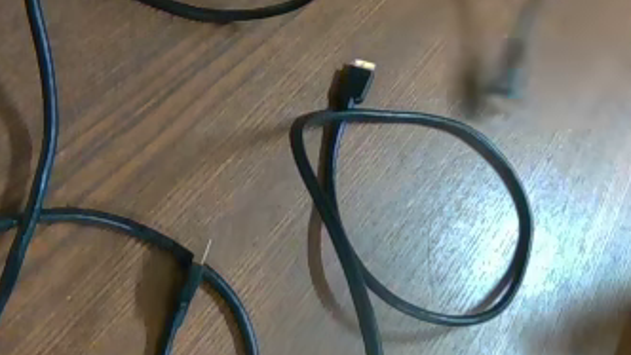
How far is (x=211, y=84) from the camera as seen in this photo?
0.326m

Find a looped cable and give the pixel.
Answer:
(510, 217)

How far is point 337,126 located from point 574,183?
0.173 metres

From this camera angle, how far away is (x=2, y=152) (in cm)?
28.0

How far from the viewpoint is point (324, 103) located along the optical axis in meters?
0.347

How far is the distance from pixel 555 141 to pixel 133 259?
0.911 feet

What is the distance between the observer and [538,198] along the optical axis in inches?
15.02

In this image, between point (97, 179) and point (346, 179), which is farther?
point (346, 179)

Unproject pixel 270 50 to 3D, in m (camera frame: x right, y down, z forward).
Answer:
(-0.023, -0.069, 0.346)

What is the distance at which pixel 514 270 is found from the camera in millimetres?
356

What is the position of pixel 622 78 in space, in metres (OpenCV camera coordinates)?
(0.236, -0.076, 0.453)

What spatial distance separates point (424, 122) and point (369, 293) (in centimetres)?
11.1

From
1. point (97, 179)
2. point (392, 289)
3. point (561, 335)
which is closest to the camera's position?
point (97, 179)

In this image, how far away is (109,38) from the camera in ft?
1.032

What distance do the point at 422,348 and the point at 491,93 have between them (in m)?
0.175

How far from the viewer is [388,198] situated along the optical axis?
1.119 feet

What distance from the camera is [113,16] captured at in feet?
1.049

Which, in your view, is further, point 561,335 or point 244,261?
point 561,335
